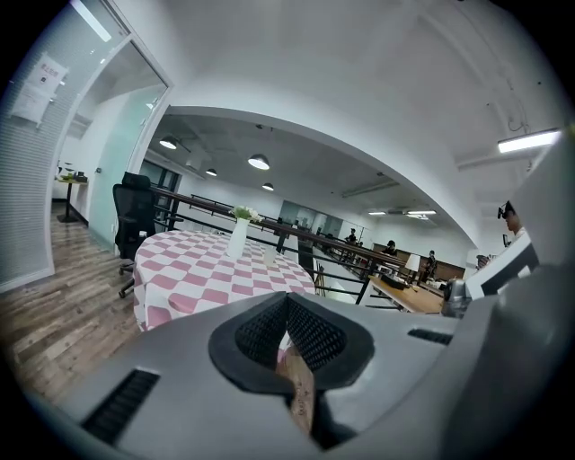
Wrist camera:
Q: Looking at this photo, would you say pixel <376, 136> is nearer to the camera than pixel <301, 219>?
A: Yes.
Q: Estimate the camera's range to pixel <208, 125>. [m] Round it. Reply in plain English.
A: Pixel <208, 125> has a depth from the camera of 3.3 m.
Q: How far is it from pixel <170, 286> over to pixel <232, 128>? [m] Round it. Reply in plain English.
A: A straight line from pixel <170, 286> to pixel <232, 128> would be 4.5 m long.
